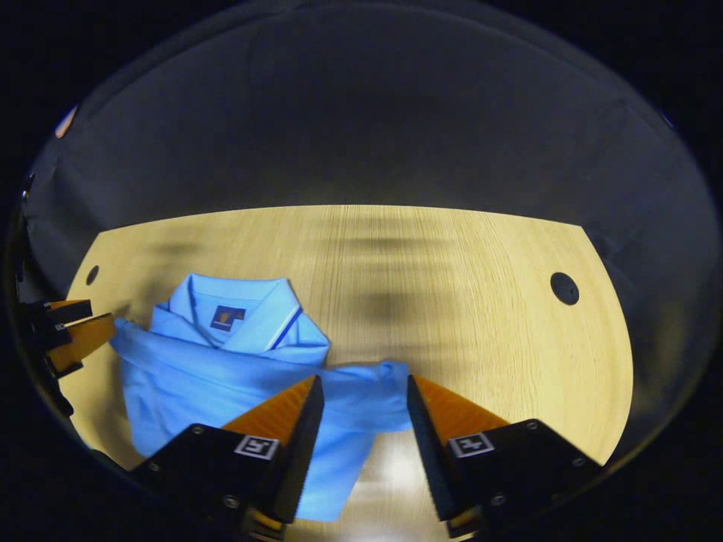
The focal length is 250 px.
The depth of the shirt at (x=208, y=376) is 18.1 cm.
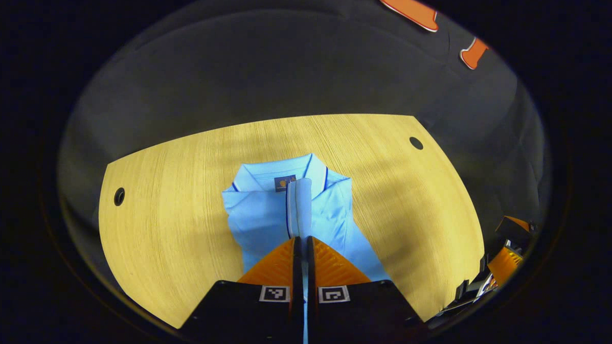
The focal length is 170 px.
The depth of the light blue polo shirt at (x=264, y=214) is 25.7 cm.
